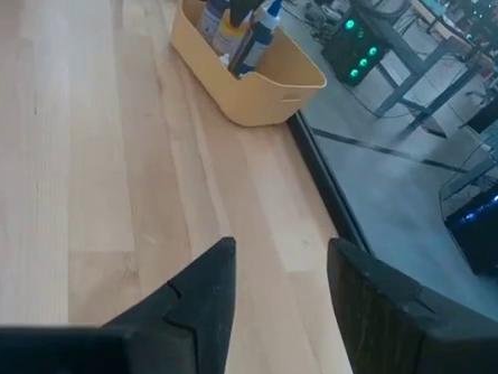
Q: how far till the fingertips are even with the blue-capped bottle at 255,43
A: 16.5 inches
Q: Would the tool's pointing direction hit within 1.9 inches of the blue-capped bottle at 255,43? True or false?
A: false
